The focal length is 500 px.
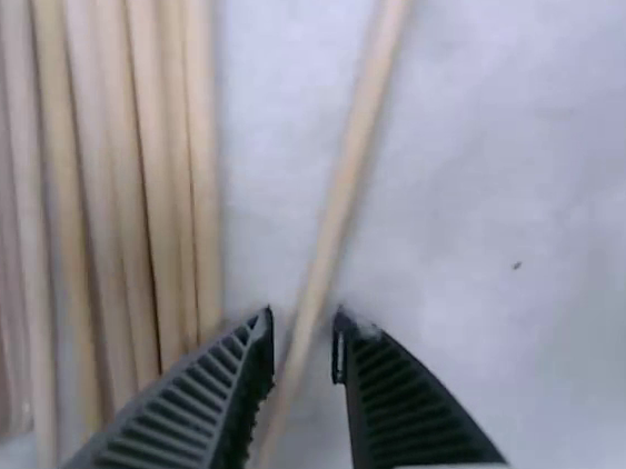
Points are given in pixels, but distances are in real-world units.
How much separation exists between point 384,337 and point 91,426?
8.8 centimetres

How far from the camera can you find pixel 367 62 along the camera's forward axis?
0.339 feet

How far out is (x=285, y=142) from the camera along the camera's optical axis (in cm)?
11.2

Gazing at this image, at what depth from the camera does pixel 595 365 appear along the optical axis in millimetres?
125

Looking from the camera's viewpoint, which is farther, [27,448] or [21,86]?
[27,448]

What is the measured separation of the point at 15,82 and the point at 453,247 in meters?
0.104

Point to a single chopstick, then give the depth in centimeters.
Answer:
(354, 159), 11.0 centimeters

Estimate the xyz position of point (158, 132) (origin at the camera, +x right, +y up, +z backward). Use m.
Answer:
(-0.034, 0.022, -0.109)

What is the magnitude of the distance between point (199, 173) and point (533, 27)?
0.246 ft

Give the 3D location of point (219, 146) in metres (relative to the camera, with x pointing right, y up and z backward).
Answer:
(-0.021, 0.020, -0.113)

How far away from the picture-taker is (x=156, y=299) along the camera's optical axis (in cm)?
12.7

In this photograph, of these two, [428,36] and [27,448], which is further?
[27,448]

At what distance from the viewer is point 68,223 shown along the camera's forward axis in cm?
12.0

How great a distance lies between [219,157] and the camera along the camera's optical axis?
114 millimetres

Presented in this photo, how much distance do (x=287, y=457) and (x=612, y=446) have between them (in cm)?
8.7

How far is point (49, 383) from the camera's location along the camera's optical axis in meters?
0.137

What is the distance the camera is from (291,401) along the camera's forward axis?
0.135 metres
